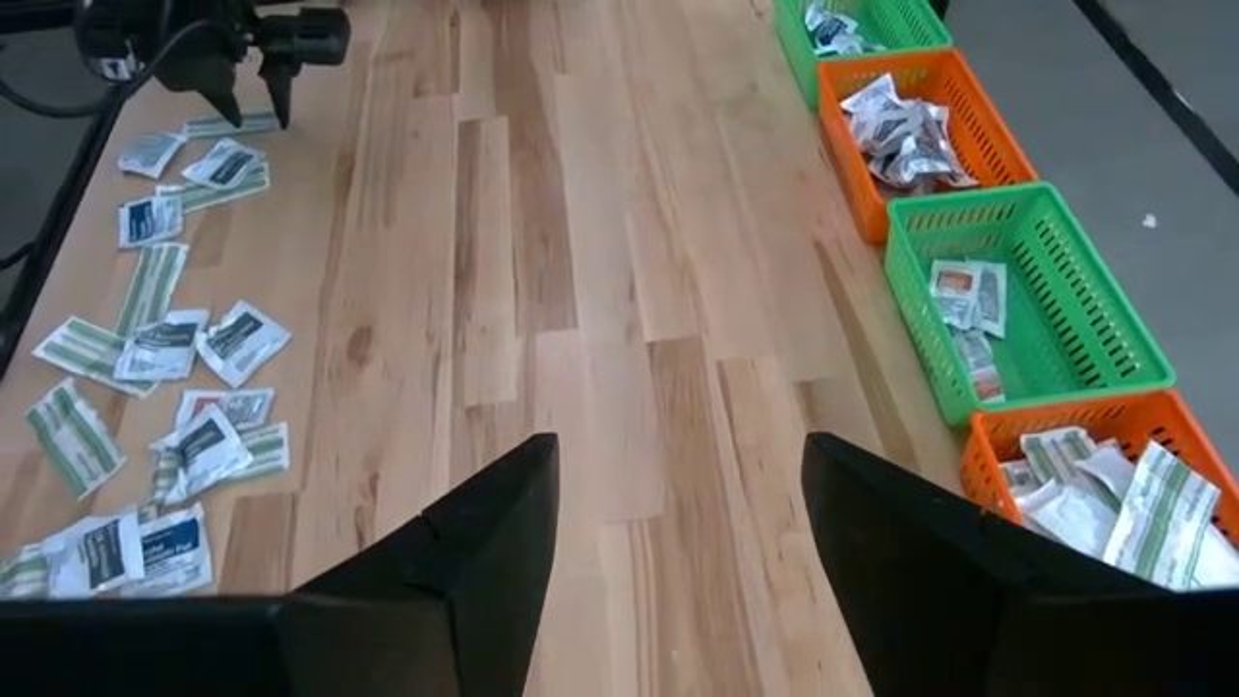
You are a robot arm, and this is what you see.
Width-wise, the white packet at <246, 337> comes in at 49 mm.
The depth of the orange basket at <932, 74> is 494 mm.
